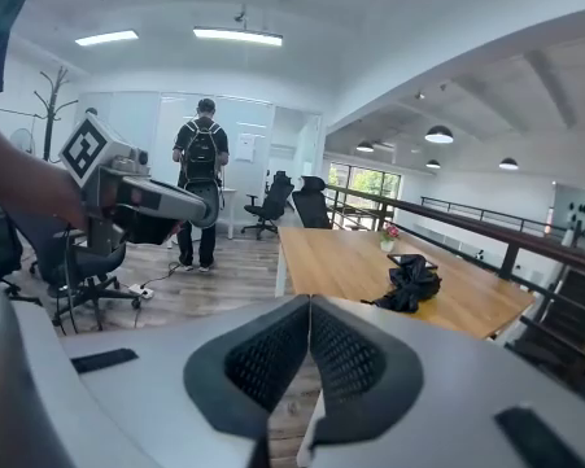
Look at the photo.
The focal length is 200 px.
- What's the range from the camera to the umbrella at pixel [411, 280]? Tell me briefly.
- Depth: 55 cm.
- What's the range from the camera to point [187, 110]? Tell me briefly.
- Depth: 286 cm.
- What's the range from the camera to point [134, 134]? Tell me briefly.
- Depth: 280 cm.
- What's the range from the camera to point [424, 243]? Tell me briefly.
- Depth: 117 cm.
